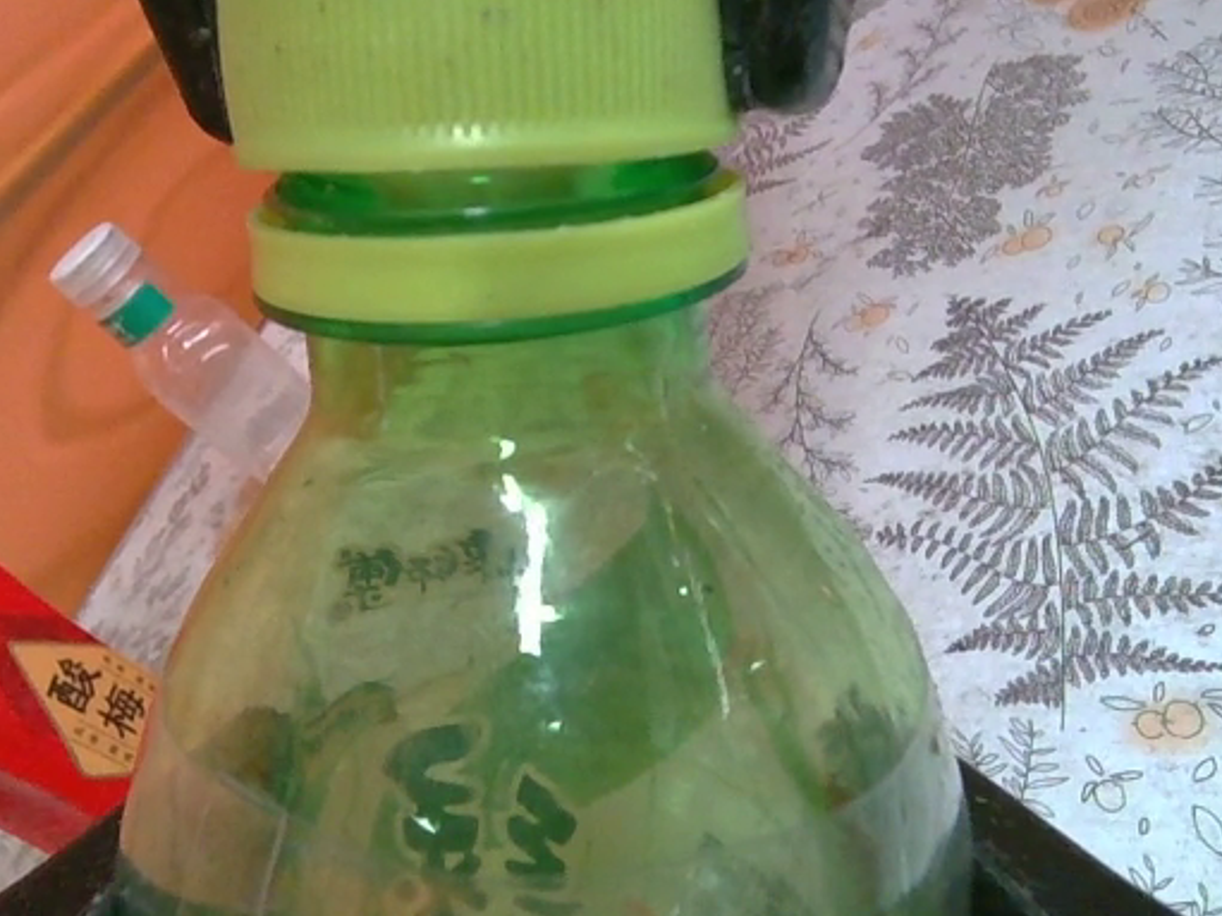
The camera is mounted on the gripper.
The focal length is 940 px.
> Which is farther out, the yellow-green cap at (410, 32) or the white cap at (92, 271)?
white cap
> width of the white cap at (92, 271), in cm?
2.8
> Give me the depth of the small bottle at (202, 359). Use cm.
46.1
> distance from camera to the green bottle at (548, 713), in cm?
5.1
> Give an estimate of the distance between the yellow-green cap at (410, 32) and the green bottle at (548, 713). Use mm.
38
